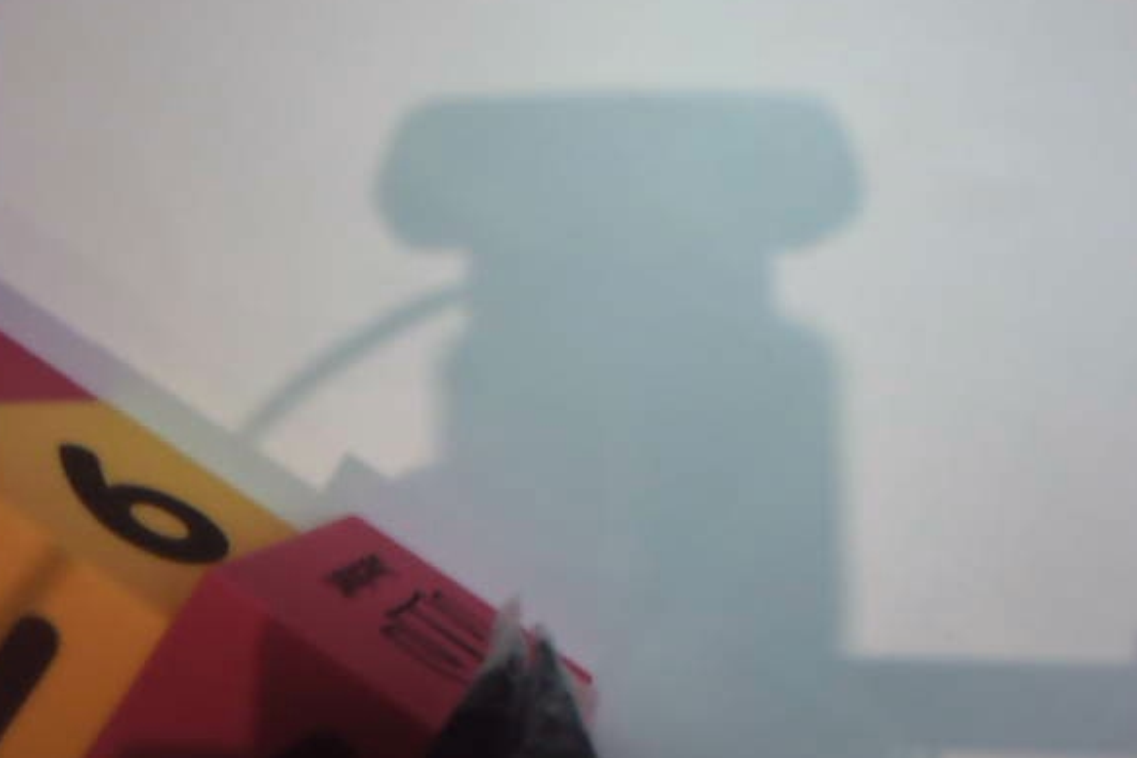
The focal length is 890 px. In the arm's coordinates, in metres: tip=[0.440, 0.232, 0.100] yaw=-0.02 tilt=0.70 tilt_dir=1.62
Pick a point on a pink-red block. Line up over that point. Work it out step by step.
Pink-red block: at (344, 628)
Going straight down, the gripper lands at: (581, 578)
Error right in the image ≈ -0.025 m
Error up in the image ≈ 0.000 m
Image right, in the arm's axes = (cos(yaw), sin(yaw)) = (cos(-0.02), sin(-0.02)) = (1.000, -0.020)
Image up, in the arm's axes = (-sin(yaw), cos(yaw)) = (0.020, 1.000)
Move = error right × image right + error up × image up = -0.025 × (1.000, -0.020) + 0.000 × (0.020, 1.000) = (-0.025, 0.001) m
Target = tip + move = (0.440, 0.232) + (-0.025, 0.001) = (0.415, 0.233) m
Distance to move = √((-0.025)² + 0.001²) = 0.025 m
Lined up already (within 0.02 m)? 0.025 ≥ 0.02, so no
